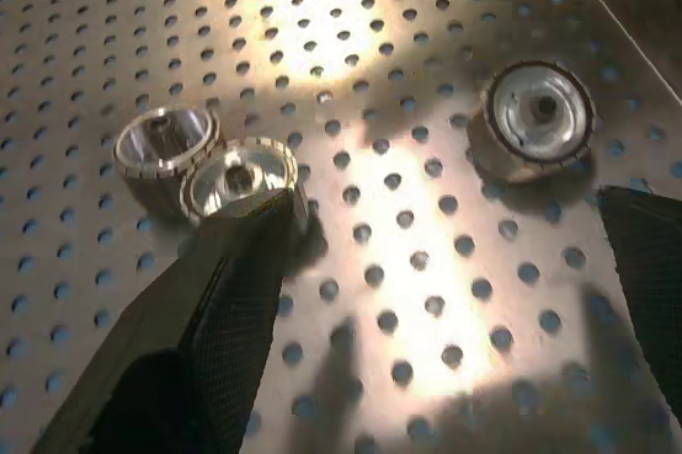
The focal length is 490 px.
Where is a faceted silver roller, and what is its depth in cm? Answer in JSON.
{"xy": [532, 127], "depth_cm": 15.4}
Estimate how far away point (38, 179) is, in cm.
18.9
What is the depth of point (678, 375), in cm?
7.5
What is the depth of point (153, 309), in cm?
6.5
